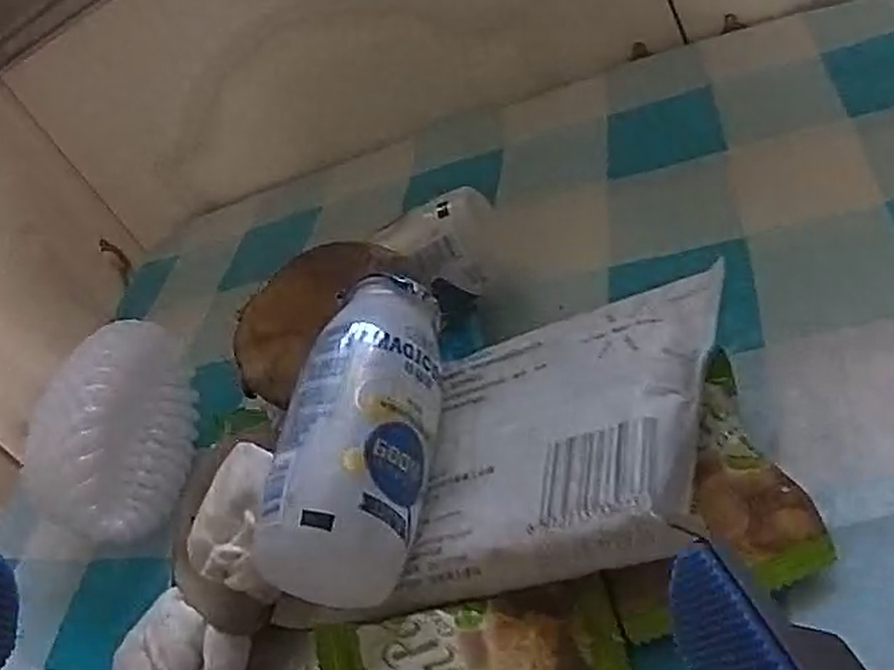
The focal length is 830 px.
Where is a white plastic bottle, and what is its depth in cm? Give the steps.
Pixel: (356, 447)
Opposite edges: (285, 419), (428, 462)
Span in the image = sqrt((428 - 285)^2 + (462 - 419)^2) = 149 px
True span: about 4.0 cm
Distance = focal length * true span / span in the image = 830 * 4.0 / 149 = 22.3 cm
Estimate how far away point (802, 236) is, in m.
0.26
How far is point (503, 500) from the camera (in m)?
0.21
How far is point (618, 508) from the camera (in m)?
0.18
